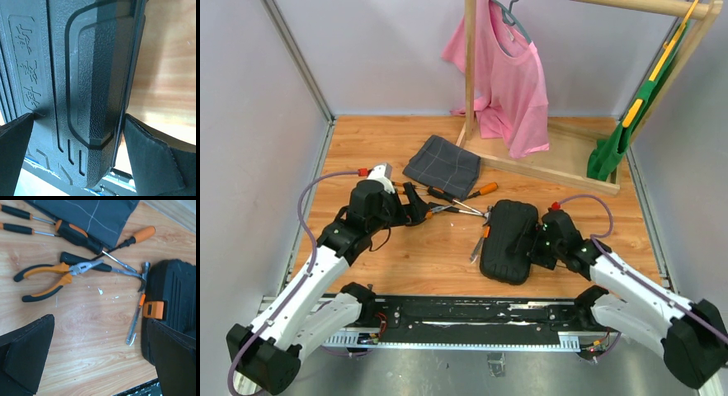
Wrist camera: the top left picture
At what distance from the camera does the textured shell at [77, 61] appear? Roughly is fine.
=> 9 cm.
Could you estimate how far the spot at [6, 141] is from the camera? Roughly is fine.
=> 9 cm.
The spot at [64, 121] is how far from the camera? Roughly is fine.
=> 12 cm.
